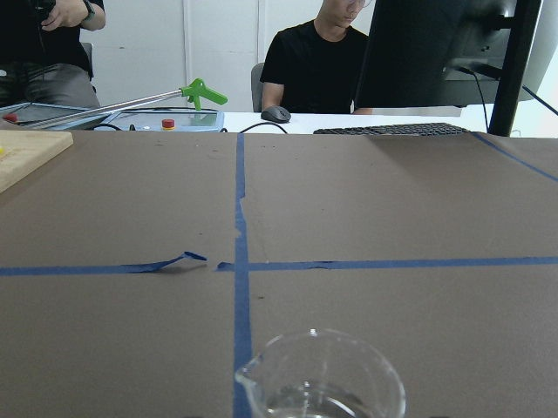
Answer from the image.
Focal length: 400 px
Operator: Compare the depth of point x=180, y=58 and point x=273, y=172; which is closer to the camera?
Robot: point x=273, y=172
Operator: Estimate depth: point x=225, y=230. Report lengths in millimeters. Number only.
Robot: 352
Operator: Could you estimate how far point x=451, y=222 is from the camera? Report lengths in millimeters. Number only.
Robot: 387
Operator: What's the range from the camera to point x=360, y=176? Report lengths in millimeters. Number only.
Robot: 497
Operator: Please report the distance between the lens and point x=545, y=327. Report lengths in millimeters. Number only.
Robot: 252
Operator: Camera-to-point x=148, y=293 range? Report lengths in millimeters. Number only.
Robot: 265
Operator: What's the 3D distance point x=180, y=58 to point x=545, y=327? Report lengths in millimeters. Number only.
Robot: 2436
